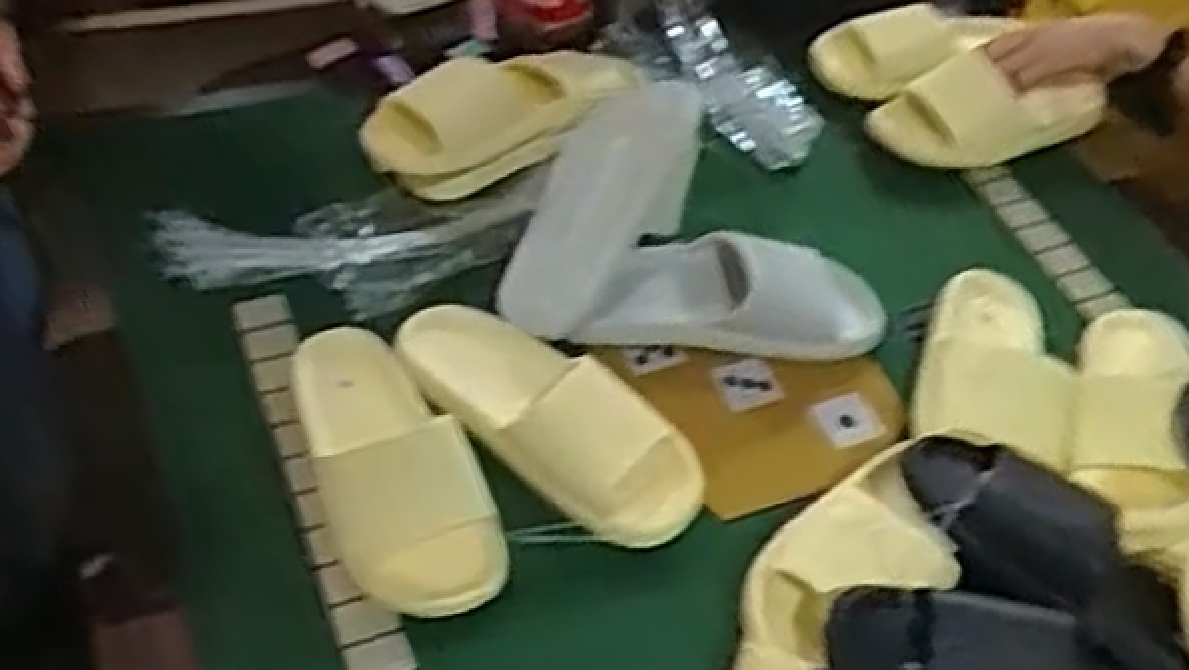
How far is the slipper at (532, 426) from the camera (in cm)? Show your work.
Opposite edges: (429, 306), (688, 528)
Real size parallel to the image plane ≈ 24.4 cm
Size in the image = √((688 − 429)² + (528 − 306)²) = 341 px
Focal length ≈ 1270 px
Depth = focal length × real size / size in the image = 1270 × 24.4 / 341 = 90.9 cm
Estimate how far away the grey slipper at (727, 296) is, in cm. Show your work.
Opposite edges: (602, 300), (887, 320)
Real size parallel to the image plane ≈ 22.7 cm
Size in the image = √((887 − 602)² + (320 − 300)²) = 286 px
Depth = focal length × real size / size in the image = 1270 × 22.7 / 286 = 100.8 cm
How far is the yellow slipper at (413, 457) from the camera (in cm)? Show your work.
Opposite edges: (341, 327), (449, 617)
Real size parallel to the image plane ≈ 21.3 cm
Size in the image = √((449 − 341)² + (617 − 327)²) = 309 px
Depth = focal length × real size / size in the image = 1270 × 21.3 / 309 = 87.5 cm
